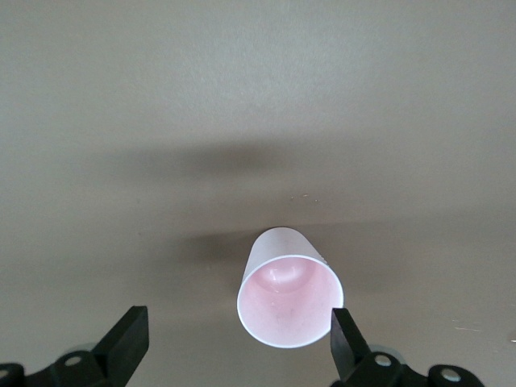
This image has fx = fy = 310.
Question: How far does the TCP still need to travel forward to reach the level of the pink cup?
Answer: Still 4.6 in.

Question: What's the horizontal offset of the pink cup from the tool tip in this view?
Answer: Approximately 1.4 in right.

